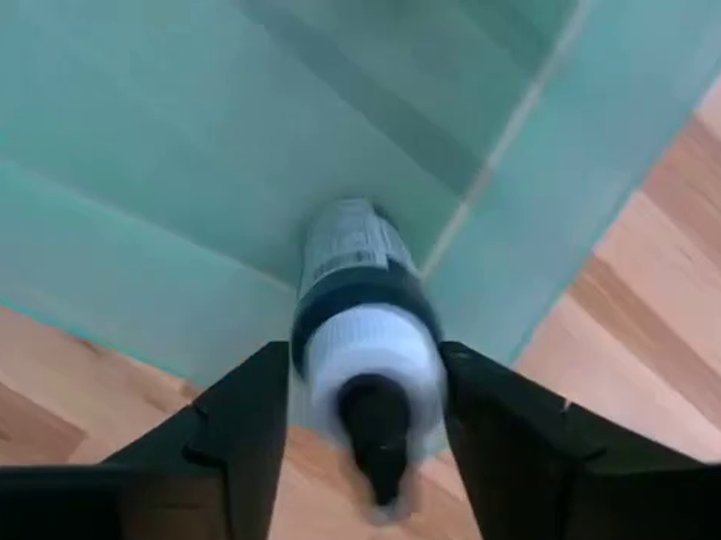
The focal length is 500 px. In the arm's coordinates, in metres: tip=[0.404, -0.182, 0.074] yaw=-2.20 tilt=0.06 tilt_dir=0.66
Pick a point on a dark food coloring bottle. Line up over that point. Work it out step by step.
Dark food coloring bottle: pixel (368, 343)
Where the gripper would land: (364, 360)
Gap right in the picture ≈ -0.001 m
Gap up in the picture ≈ 0.015 m
Picture right, in the arm's axes = (cos(yaw), sin(yaw)) = (cos(-2.20), sin(-2.20)) = (-0.589, -0.808)
Picture up, in the arm's axes = (-sin(yaw), cos(yaw)) = (0.808, -0.589)
Move = gap right · picture right + gap up · picture up = -0.001 · (-0.589, -0.808) + 0.015 · (0.808, -0.589) = (0.013, -0.008) m
Goal = tip + move = (0.404, -0.182) + (0.013, -0.008) = (0.417, -0.190) m
Length of the move = √(0.013² + (-0.008)²) = 0.015 m
Lined up to begin with (within 0.02 m)? 0.015 < 0.02, so yes
